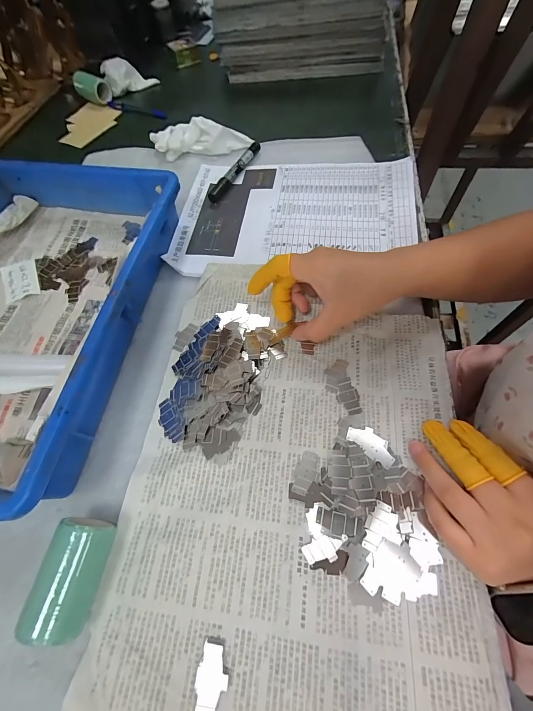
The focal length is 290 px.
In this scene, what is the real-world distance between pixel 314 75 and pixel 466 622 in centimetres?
79.3

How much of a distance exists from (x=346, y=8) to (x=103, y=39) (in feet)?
1.475

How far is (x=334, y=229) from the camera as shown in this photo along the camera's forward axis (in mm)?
361

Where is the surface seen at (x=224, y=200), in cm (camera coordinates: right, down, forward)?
(-5.7, -21.2, 40.0)

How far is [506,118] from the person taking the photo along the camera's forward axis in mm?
634

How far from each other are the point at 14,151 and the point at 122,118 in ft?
0.618

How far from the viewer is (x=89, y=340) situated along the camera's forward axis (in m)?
0.239

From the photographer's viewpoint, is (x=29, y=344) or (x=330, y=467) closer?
(x=330, y=467)

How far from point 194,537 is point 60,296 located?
0.300 metres

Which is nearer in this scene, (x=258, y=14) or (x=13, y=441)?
(x=13, y=441)

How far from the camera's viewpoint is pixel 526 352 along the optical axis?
222 millimetres

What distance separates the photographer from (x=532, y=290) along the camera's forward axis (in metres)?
0.291

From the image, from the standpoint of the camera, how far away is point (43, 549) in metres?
0.234

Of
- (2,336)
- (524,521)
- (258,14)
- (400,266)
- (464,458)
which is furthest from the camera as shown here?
(258,14)

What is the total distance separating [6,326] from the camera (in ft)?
1.056

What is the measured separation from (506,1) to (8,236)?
24.64 inches

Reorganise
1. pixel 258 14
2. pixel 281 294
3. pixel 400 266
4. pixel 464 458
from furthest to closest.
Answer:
pixel 258 14
pixel 281 294
pixel 400 266
pixel 464 458

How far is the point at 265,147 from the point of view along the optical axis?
0.447 meters

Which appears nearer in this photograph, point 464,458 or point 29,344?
point 464,458

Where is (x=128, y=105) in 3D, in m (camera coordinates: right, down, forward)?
(-0.252, -0.455, 0.534)

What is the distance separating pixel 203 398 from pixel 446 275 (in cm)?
24.2

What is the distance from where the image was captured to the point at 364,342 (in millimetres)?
288

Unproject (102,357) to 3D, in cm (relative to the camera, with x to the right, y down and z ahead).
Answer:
(-14.1, 0.2, 25.1)
